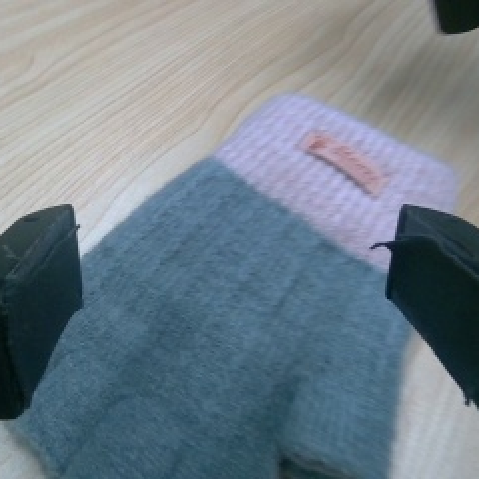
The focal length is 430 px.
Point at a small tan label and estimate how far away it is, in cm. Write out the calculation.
Pixel: (322, 144)
Endpoints: (308, 135), (384, 186)
Apparent size = √((384 - 308)² + (186 - 135)²) = 92 px
Physical size ≈ 3.2 cm
Distance = focal length × physical size / apparent size = 430 × 3.2 / 92 = 15.0 cm
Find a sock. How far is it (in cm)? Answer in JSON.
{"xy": [222, 376], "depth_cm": 13.2}
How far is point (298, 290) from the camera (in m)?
0.15
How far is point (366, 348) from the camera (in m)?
0.14
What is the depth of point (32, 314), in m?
0.08
